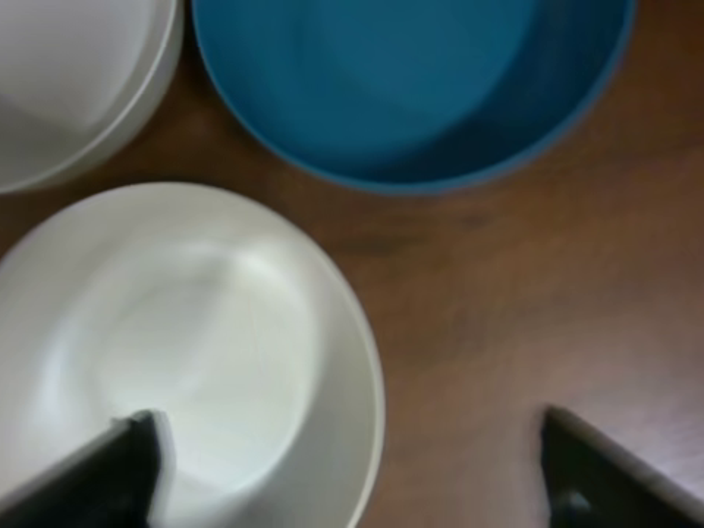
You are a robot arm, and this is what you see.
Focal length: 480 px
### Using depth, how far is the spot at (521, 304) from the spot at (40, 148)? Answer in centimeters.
29.0 cm or so.

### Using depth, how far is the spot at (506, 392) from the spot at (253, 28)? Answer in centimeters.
23.4 cm or so.

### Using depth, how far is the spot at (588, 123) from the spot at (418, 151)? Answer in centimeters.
9.1 cm or so.

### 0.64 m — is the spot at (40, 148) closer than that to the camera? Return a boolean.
True

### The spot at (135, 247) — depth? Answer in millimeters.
About 244 mm from the camera.

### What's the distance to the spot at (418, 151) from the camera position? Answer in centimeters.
Close to 25.9 cm.

